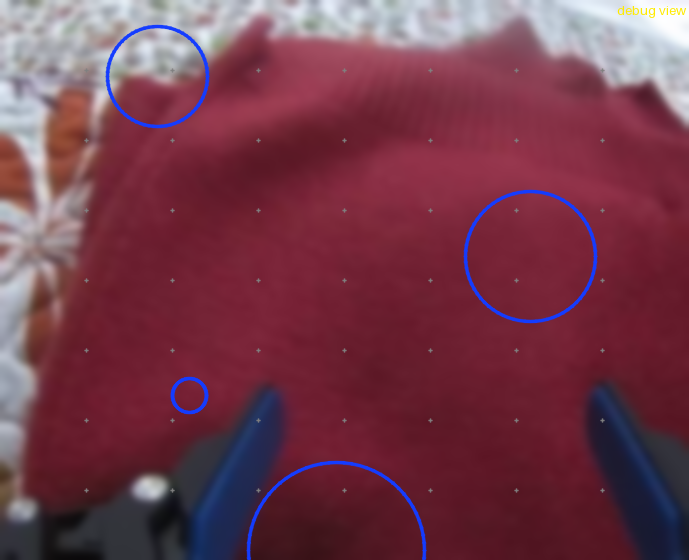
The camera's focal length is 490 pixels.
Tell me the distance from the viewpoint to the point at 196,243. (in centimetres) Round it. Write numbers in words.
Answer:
sixteen centimetres
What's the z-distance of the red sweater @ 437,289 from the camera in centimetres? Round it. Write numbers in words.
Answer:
seventeen centimetres
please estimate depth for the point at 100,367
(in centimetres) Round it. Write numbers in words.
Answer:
fourteen centimetres
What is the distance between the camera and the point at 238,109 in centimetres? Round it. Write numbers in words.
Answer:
nineteen centimetres
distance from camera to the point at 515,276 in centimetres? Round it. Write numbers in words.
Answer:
eighteen centimetres
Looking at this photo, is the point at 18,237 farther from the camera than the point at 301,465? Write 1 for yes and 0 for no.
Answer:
1
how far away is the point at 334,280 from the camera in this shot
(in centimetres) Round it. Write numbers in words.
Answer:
seventeen centimetres
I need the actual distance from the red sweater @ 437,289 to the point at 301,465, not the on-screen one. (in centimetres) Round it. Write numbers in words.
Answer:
eight centimetres
